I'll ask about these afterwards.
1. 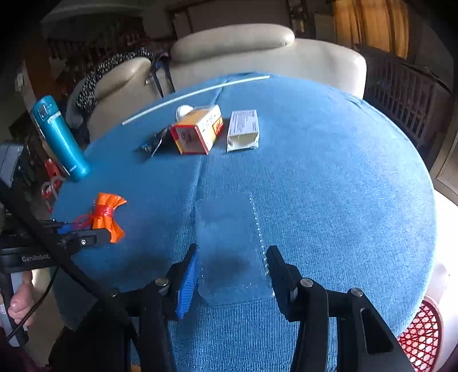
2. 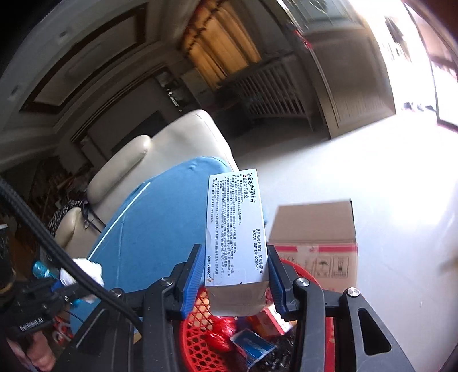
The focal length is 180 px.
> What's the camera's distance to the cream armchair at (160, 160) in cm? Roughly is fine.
89 centimetres.
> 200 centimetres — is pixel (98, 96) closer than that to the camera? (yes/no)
No.
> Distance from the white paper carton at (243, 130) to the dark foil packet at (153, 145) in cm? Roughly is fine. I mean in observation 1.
17 centimetres.
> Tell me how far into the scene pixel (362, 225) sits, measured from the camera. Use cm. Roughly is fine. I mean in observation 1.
14 centimetres.
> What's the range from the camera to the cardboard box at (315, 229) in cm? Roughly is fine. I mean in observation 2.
39 centimetres.
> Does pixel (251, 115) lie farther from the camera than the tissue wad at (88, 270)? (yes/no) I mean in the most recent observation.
Yes.
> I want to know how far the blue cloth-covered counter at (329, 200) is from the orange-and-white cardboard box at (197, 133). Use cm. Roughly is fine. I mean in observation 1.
18 centimetres.
